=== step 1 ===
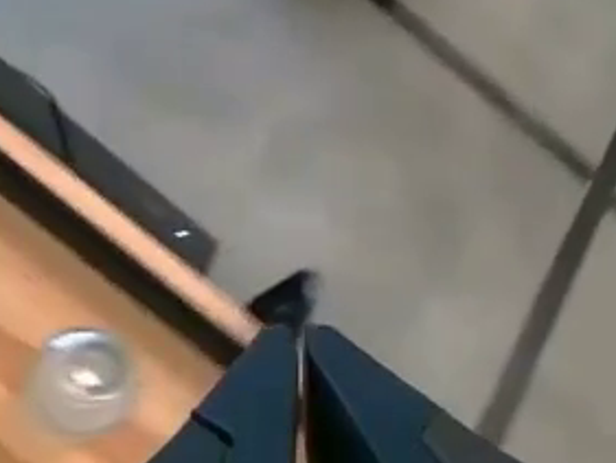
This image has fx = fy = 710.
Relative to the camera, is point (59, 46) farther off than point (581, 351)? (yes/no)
No
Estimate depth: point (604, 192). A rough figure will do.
Somewhere near 2.0 metres.
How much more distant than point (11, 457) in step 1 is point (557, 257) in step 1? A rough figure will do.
About 1.5 metres.
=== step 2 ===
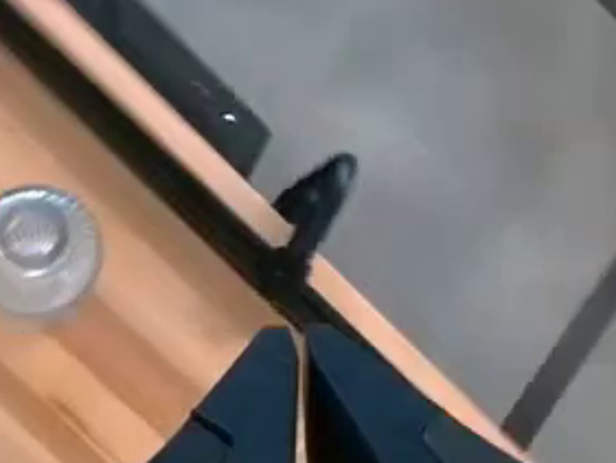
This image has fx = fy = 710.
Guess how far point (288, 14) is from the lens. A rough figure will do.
That's 1.4 metres.
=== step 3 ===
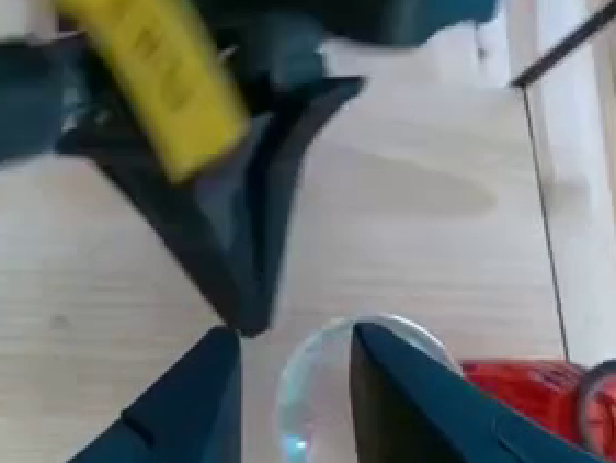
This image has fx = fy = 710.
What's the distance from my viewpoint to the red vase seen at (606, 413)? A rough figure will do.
I'd estimate 0.2 metres.
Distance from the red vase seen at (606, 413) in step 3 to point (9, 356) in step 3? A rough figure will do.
Approximately 0.2 metres.
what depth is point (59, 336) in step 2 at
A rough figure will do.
Around 0.4 metres.
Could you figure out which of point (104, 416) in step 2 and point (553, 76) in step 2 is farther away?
It's point (553, 76) in step 2.
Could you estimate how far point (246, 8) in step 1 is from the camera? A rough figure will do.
Close to 1.7 metres.
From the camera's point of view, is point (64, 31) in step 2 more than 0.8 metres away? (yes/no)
No
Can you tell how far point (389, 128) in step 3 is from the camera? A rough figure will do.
Close to 0.4 metres.
